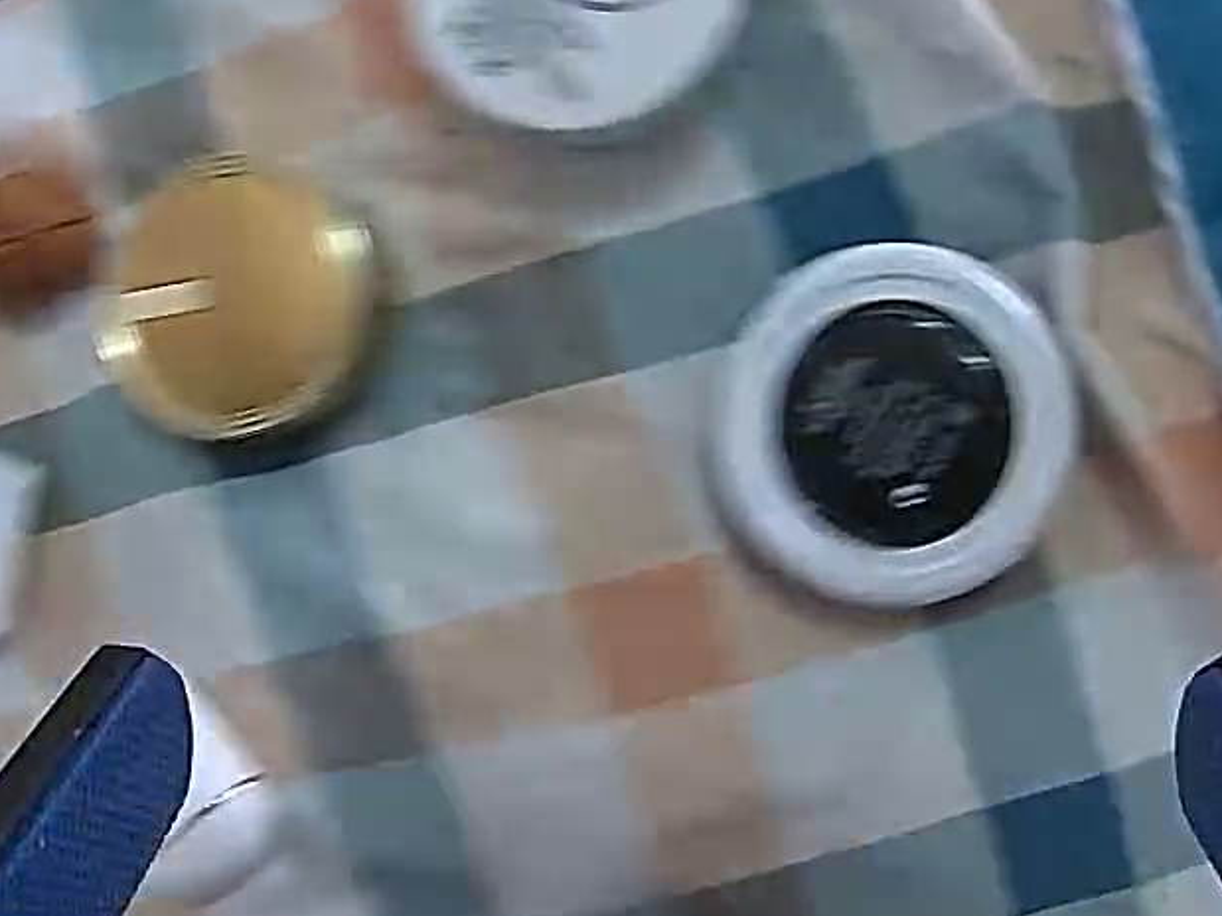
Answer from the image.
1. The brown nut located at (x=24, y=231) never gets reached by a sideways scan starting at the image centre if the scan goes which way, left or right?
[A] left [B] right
B
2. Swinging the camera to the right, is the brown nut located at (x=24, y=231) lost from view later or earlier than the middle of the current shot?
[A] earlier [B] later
A
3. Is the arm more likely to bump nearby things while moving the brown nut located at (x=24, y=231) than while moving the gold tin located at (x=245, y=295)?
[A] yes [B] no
B
